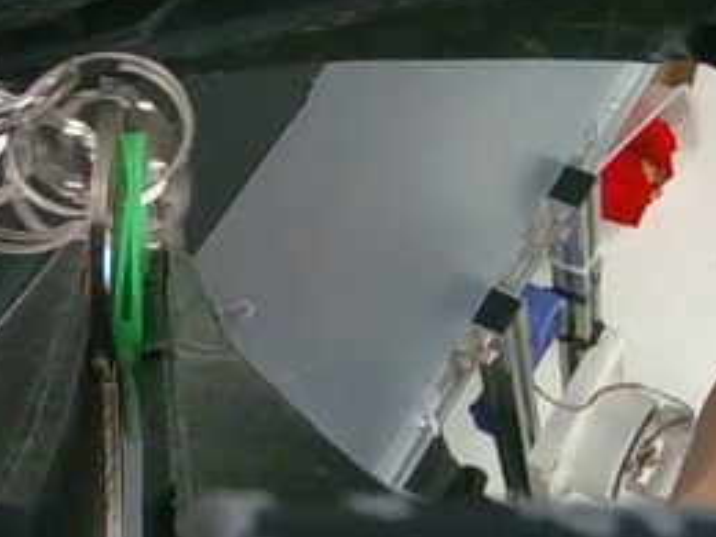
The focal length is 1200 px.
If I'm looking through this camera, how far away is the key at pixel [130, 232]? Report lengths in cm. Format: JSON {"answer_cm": 12.1}
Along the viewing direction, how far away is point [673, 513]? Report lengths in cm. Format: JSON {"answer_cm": 3.5}
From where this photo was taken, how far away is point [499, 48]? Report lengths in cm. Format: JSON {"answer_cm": 13.0}
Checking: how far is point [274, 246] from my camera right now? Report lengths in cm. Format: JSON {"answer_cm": 56.7}
